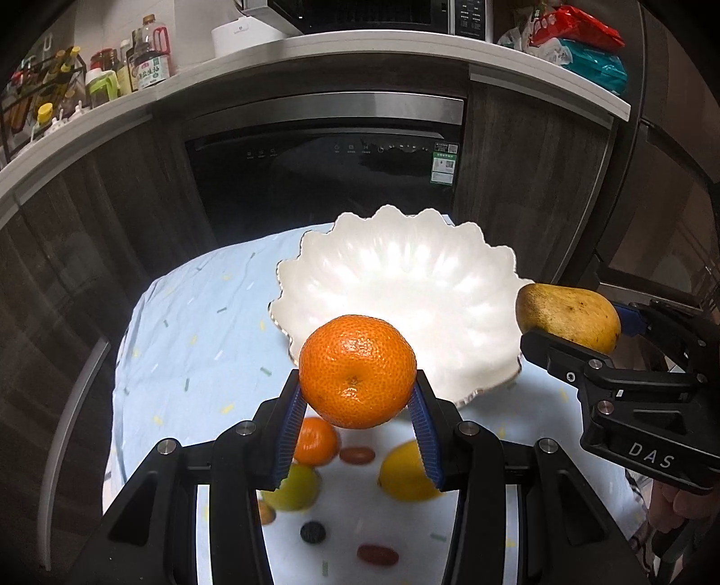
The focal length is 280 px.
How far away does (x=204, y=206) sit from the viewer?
0.598m

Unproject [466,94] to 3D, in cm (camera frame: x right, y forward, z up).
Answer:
(18.7, 33.9, 35.9)

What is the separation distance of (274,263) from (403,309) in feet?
0.671

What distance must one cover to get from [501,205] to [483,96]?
229 millimetres

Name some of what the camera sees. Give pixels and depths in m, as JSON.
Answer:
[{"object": "white scalloped bowl", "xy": [405, 252], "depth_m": 0.379}, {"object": "pale blue cloth", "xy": [194, 324], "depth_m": 0.323}, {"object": "green fruit", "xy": [293, 488], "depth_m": 0.171}, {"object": "dark berry", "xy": [313, 532], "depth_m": 0.166}, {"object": "lemon", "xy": [403, 473], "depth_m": 0.174}]

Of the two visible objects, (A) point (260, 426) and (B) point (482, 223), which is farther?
(B) point (482, 223)

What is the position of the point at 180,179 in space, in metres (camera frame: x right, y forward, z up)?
(-0.431, 0.525, 0.309)

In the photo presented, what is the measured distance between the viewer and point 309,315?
11.98 inches

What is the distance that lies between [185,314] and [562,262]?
78.8 cm

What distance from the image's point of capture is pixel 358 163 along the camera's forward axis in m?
0.482

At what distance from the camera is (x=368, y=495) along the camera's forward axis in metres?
0.198

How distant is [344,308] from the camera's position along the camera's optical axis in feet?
1.093

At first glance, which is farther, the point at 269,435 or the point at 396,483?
the point at 396,483

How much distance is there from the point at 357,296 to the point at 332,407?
257 mm

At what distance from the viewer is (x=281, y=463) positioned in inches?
2.79

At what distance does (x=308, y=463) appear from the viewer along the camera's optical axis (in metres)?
0.203

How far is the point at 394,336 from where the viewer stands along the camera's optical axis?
10.6 centimetres

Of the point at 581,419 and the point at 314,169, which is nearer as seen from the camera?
the point at 581,419
